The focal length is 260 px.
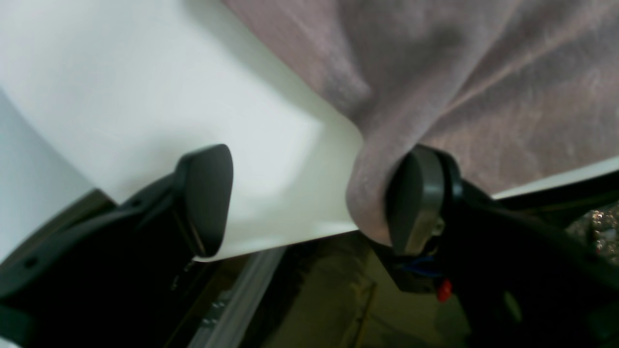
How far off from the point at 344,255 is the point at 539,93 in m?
0.683

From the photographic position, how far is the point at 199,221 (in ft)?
0.271

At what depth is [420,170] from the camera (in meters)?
0.074

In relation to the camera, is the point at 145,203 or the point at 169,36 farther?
the point at 169,36

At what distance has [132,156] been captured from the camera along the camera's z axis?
0.242 m

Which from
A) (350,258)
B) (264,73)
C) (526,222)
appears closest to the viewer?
(526,222)

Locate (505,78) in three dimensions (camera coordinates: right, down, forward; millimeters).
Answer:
(78, -40, 106)

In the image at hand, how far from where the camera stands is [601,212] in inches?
14.92

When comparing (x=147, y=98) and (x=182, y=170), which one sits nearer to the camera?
(x=182, y=170)

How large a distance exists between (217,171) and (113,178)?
9.65 inches

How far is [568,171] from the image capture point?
0.383ft

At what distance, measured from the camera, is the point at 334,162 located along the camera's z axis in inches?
6.33

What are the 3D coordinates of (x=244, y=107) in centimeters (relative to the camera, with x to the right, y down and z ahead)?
(-4.3, -4.3, 16.2)

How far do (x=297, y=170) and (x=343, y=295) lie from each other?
1.895 ft

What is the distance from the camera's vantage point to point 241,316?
528mm

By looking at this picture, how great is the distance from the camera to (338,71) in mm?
126

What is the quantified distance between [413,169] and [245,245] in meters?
0.221

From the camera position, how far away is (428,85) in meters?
0.110

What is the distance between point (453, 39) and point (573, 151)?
2.82 inches

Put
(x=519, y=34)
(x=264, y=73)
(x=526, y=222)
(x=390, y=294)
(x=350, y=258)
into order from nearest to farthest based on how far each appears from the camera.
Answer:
(x=526, y=222), (x=519, y=34), (x=264, y=73), (x=350, y=258), (x=390, y=294)

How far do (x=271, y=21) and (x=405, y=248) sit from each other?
116 mm

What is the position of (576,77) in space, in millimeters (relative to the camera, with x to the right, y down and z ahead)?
(98, -38, 97)

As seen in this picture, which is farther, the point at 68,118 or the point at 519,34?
the point at 68,118
